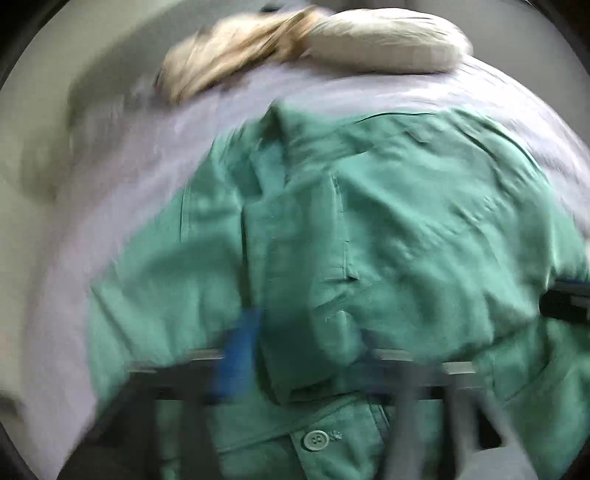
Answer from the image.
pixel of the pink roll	Pink roll not visible
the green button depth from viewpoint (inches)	3.9
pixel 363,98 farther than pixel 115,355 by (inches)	4.8
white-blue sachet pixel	White-blue sachet not found
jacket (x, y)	369,240
